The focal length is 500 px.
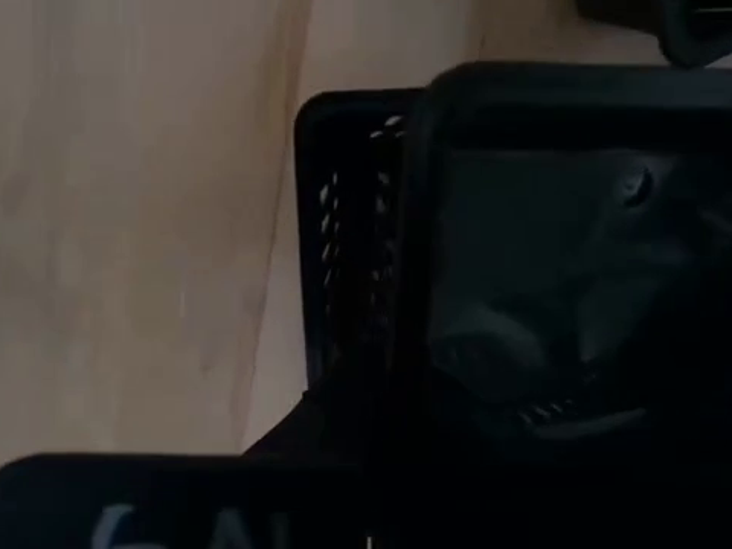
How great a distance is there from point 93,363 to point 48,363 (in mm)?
15

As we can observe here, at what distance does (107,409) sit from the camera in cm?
17.5

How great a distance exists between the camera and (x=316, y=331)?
168 millimetres

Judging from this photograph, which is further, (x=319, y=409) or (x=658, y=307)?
(x=658, y=307)

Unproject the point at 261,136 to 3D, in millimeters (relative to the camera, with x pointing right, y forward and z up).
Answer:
(-34, 159, 45)

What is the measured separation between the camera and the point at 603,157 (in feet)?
0.490

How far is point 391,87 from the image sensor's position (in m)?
0.162

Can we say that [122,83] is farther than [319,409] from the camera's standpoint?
Yes

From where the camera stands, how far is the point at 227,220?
0.165 meters

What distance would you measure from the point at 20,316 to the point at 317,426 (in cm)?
14.6

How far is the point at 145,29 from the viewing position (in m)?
0.144

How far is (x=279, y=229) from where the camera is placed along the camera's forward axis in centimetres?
16.9

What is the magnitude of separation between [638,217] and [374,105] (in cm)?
8.8

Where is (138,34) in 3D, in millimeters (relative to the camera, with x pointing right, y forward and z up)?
(-68, 144, 72)

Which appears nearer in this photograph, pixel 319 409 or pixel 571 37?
pixel 319 409

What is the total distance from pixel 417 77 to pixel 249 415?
135 mm

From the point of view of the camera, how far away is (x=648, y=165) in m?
0.152
